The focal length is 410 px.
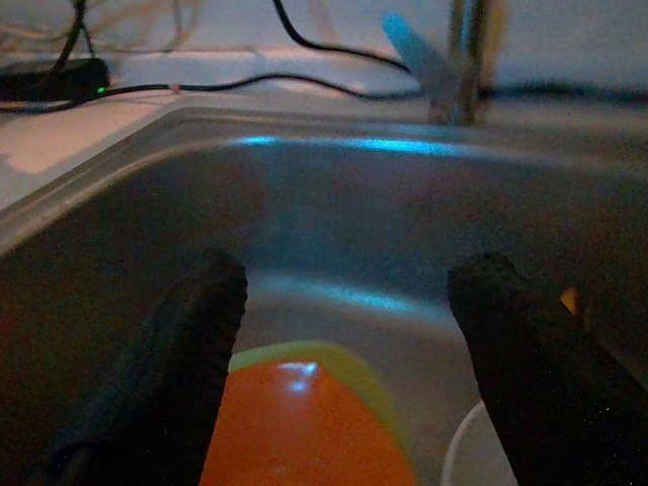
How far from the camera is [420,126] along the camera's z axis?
0.318 m

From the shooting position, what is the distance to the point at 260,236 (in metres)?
0.384

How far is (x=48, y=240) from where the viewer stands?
0.268 m

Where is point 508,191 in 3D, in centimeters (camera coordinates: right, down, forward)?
(13.1, -3.5, 28.4)

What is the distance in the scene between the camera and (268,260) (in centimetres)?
39.8

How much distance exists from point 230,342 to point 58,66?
0.475 meters

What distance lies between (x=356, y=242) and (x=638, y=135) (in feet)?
0.714

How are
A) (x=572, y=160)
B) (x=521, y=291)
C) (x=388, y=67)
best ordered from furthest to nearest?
(x=388, y=67) → (x=572, y=160) → (x=521, y=291)

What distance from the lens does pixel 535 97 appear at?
0.326 metres

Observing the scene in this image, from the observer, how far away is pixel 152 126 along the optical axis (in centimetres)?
37.0

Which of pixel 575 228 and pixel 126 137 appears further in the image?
pixel 126 137

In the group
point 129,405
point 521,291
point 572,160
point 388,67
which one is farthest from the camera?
point 388,67

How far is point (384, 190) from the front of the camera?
0.325m

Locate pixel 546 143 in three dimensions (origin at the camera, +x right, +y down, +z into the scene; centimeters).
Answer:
(15.5, -6.8, 27.9)

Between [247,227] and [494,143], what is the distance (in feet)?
0.723

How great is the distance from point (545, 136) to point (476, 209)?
0.069m

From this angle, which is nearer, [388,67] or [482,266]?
[482,266]

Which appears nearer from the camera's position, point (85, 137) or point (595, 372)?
point (595, 372)

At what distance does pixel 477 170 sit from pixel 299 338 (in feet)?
0.693

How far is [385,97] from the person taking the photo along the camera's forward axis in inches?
14.13

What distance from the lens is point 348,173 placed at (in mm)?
330

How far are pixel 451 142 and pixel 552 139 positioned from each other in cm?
6.8

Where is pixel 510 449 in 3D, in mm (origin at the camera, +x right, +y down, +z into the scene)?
(34, 37, 72)
